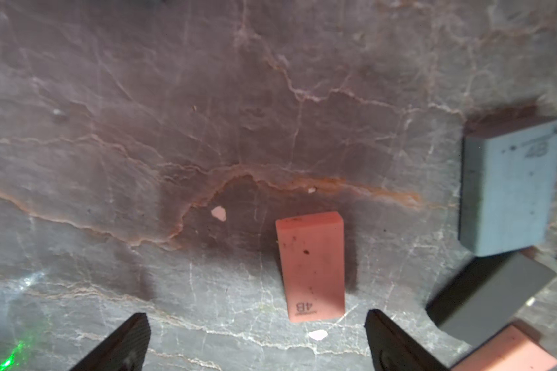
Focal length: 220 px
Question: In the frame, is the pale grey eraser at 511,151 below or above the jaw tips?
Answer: Above

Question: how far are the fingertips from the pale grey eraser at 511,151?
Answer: 10.8 centimetres

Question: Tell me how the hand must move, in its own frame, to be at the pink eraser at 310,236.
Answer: Right by 2.0 centimetres, then up by 3.7 centimetres, then forward by 0.6 centimetres

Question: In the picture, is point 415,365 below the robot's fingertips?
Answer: Yes

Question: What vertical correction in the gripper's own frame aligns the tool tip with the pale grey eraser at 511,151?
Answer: Up by 6.7 centimetres

